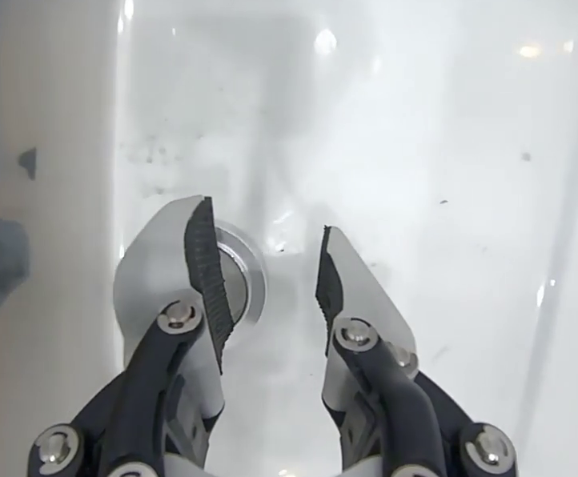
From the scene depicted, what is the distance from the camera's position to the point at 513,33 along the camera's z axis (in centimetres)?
13.7

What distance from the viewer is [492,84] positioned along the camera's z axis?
0.139 meters

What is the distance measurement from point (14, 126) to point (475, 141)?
5.78 inches

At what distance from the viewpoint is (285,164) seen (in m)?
0.141

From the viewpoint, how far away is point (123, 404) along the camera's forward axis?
2.74 inches

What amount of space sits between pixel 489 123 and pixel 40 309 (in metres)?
0.163

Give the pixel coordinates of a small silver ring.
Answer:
[242,285]

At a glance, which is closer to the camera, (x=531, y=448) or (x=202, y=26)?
(x=202, y=26)

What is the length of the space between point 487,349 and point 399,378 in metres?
0.097

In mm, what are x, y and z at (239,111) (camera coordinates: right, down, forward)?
(-18, -46, 137)

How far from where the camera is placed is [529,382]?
157mm

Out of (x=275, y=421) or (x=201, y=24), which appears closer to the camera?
(x=201, y=24)

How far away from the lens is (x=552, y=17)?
0.136 m

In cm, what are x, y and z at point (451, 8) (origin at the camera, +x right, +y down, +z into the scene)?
(5.7, -8.1, 13.5)

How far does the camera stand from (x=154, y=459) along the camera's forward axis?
0.205 feet

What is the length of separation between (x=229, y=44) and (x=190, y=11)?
0.70 inches

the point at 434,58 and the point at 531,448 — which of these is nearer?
the point at 434,58

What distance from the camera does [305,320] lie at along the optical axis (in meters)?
0.149
